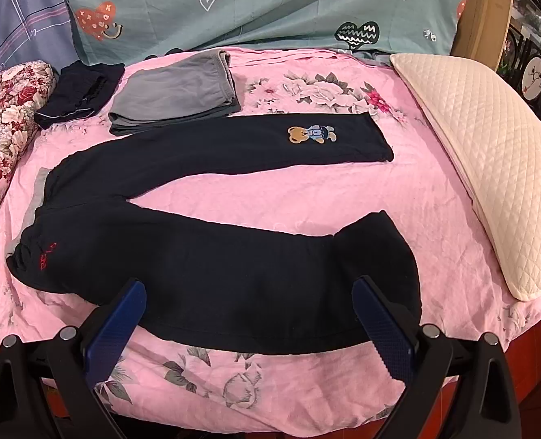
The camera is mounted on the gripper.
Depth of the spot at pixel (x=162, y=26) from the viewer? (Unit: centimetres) 48.8 cm
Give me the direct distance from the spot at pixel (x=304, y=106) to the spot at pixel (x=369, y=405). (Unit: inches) 19.7 in
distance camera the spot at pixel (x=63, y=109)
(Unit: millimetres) 445 mm
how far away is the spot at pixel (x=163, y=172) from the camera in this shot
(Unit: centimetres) 36.3 cm
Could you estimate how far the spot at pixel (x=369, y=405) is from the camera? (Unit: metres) 0.181 m
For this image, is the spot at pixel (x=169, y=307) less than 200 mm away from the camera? no
